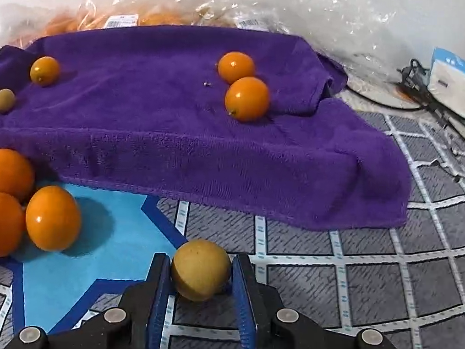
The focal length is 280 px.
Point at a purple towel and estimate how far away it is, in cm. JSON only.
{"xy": [135, 117], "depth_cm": 20.6}
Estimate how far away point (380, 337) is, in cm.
6.1
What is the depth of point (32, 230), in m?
0.12
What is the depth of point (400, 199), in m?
0.14
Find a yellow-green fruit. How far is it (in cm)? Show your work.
Position in the image: (201, 266)
Edges: (181, 295), (216, 244)
Apparent size = √((216 − 181)² + (295 − 244)²) = 62 px
Real size ≈ 2.5 cm
Depth = focal length × real size ÷ apparent size = 280 × 2.5 ÷ 62 = 11.3 cm
